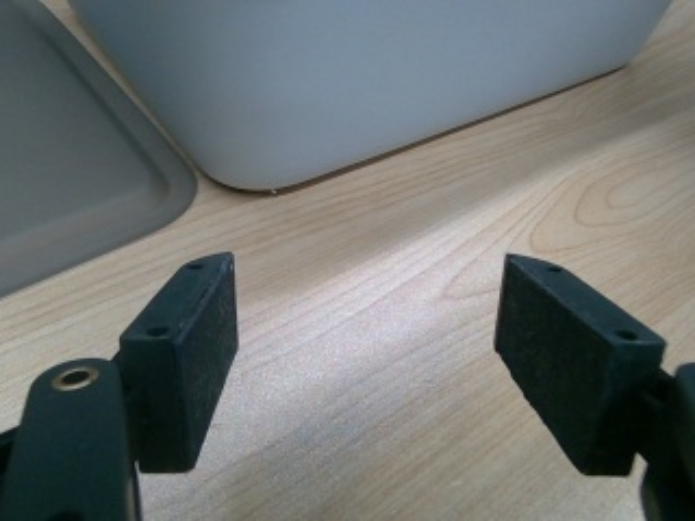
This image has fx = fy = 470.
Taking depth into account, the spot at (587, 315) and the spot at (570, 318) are 0.3 centimetres apart.
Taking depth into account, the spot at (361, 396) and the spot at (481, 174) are 12.2 centimetres apart.
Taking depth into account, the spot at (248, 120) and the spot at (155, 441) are 11.3 centimetres apart.
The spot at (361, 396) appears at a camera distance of 13.4 centimetres.
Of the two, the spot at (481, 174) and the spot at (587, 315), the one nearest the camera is the spot at (587, 315).
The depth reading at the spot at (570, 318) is 7.8 centimetres.
